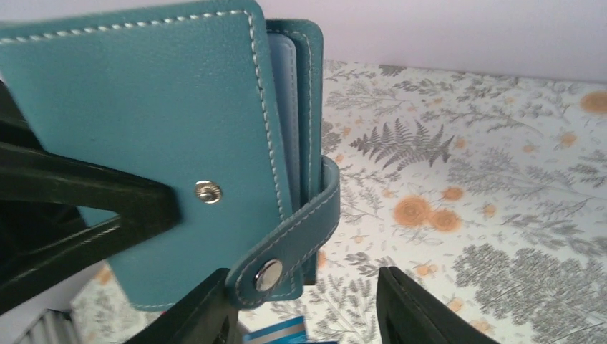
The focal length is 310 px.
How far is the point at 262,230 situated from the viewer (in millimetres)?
101

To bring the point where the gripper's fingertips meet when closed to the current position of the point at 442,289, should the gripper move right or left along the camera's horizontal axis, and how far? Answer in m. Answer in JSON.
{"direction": "right", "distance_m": 0.147}

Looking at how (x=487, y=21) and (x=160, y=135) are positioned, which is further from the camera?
(x=487, y=21)

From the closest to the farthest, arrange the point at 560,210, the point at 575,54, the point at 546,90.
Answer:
the point at 560,210 → the point at 575,54 → the point at 546,90

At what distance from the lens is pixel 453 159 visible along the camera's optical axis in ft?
1.36

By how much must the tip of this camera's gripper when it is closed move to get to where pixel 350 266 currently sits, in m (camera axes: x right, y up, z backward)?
(0.056, -0.082, -0.295)

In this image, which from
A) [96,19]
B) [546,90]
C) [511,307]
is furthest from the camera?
[546,90]

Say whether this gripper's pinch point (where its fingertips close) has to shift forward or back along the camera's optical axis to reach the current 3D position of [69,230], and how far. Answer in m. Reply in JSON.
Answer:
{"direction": "forward", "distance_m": 0.024}

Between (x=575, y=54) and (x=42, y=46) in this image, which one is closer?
(x=42, y=46)

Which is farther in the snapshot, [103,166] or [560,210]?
[560,210]

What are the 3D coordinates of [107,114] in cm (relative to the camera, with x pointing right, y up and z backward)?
(-5.4, 1.7, -8.4)

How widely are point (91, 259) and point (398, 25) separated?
0.54 metres

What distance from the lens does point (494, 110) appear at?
0.43 metres

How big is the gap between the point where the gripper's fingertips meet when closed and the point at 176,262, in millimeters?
51

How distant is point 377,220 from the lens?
1.350 feet

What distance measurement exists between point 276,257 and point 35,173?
7.0 centimetres

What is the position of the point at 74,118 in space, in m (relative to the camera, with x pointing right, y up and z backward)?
(-0.063, 0.015, -0.084)

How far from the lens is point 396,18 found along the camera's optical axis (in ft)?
1.63

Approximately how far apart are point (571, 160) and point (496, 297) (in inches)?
7.33

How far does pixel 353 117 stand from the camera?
54.5 cm

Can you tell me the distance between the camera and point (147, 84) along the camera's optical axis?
0.08 m

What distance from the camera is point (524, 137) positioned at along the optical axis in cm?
39.1

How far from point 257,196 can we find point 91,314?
621 mm

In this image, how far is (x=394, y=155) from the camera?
1.513ft

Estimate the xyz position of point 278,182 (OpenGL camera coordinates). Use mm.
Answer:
(-8, -2, -92)

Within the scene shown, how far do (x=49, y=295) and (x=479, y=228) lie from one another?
755 mm

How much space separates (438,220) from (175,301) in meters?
0.34
